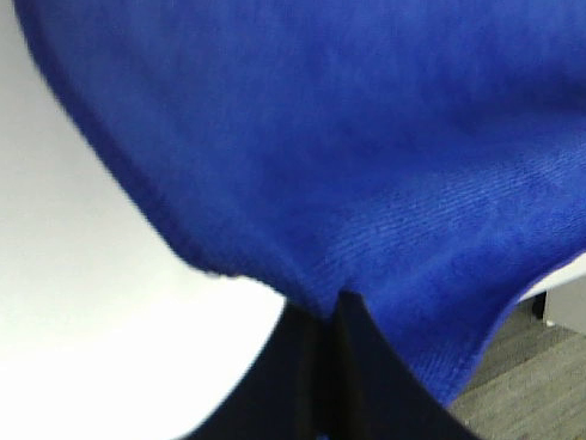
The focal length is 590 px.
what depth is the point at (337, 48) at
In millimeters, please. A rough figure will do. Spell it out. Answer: Two hundred thirty millimetres.
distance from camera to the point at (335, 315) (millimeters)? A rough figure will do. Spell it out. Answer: One hundred six millimetres.
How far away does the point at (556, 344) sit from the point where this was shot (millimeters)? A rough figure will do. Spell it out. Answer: One thousand seven hundred fifty millimetres.
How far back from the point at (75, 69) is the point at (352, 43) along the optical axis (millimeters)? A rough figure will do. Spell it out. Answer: Fifty-five millimetres.
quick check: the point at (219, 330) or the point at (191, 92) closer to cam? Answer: The point at (191, 92).
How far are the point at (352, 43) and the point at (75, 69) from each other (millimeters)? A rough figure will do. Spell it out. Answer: One hundred seven millimetres.
